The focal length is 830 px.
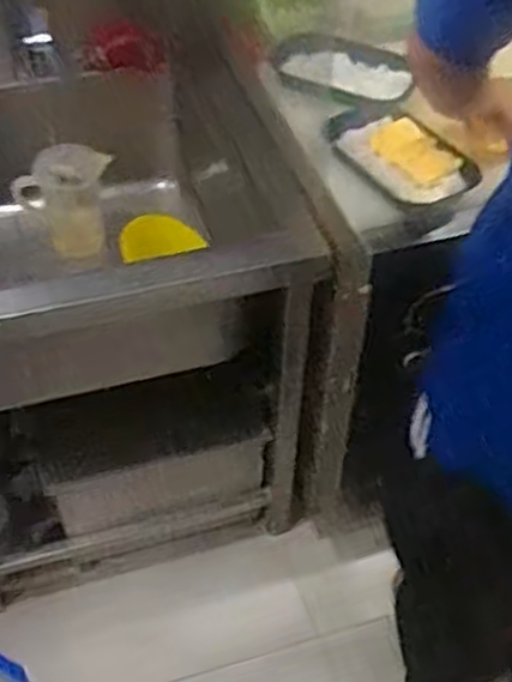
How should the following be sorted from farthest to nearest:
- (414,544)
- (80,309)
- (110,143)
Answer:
(110,143) > (414,544) > (80,309)

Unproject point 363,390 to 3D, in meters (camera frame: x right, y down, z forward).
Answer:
(0.169, 0.079, 1.316)

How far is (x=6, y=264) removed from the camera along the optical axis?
153.4cm

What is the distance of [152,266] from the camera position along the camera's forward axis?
43.46 inches

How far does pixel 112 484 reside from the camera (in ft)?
4.725

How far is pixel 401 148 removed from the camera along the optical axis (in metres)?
1.114

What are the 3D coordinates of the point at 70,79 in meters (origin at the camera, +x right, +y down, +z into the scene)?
(-0.319, -0.444, 1.464)

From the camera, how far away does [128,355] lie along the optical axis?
1.187 meters

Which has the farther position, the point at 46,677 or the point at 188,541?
the point at 188,541

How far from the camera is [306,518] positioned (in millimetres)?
1597

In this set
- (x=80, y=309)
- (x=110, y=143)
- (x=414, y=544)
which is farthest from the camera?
(x=110, y=143)

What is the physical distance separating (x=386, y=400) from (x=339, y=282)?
0.274 m

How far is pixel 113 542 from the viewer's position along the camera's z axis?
1.526 m

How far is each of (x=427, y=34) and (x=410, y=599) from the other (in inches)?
37.17

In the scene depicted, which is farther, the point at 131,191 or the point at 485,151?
the point at 131,191

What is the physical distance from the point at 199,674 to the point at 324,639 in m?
0.238

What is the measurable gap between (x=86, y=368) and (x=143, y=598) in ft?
1.908

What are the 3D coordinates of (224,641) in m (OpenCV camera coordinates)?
(-0.058, 0.558, 1.504)

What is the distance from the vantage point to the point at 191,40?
1.416 metres

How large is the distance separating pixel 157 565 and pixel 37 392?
21.51 inches

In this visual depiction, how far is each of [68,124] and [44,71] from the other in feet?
0.402

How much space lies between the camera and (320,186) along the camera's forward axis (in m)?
1.143

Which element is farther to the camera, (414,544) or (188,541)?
(188,541)
